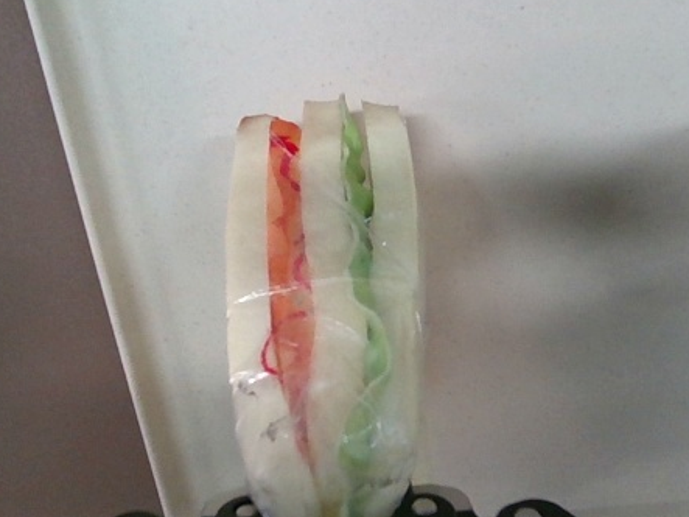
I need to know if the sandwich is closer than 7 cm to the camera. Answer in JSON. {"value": false}
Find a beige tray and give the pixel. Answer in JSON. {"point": [577, 42]}
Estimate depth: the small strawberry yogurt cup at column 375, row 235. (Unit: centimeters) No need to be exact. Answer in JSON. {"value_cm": null}
